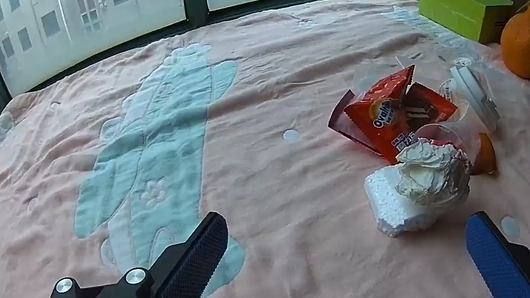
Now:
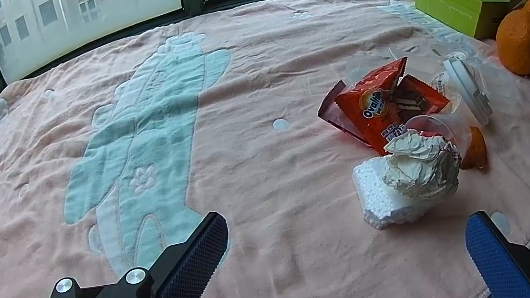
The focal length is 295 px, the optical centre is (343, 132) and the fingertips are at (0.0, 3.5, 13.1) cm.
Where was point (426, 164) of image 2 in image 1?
[438, 172]
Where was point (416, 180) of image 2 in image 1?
[428, 189]
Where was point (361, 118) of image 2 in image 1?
[372, 128]
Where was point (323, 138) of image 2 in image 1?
[334, 148]
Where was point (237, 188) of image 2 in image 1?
[250, 200]
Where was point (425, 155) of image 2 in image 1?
[437, 164]
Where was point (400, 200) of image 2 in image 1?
[413, 208]
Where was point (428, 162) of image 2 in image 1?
[440, 171]
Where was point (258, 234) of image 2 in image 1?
[273, 245]
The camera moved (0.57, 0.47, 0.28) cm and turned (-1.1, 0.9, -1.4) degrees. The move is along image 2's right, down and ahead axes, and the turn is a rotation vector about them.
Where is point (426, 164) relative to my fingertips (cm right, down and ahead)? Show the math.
Same point in image 1: (438, 172)
Lens distortion: small
Without the rotation = (438, 172) rotated by (1.1, -0.9, 1.4) degrees = (432, 168)
Disparity in x = 432 - 426 = 6 px, too small to triangulate
Depth by eye ≈ 21.0 cm
Right of the camera ≈ 6.1 cm
Down from the camera ≈ 2.3 cm
From the fingertips = (right, down, depth) - fingertips = (6.1, 2.3, 21.0) - (0.0, 3.5, 13.1) = (6.1, -1.2, 7.9) cm
Between the fingers? no
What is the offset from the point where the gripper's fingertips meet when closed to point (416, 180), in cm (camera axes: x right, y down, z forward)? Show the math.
Same point in image 1: (428, 189)
Lens distortion: small
Without the rotation = (428, 189) rotated by (1.1, -0.9, 1.4) degrees = (421, 185)
Disparity in x = 421 - 416 = 5 px, too small to triangulate
Depth by eye ≈ 20.8 cm
Right of the camera ≈ 5.3 cm
Down from the camera ≈ 3.5 cm
From the fingertips = (right, down, depth) - fingertips = (5.3, 3.5, 20.8) - (0.0, 3.5, 13.1) = (5.3, 0.0, 7.7) cm
Between the fingers? no
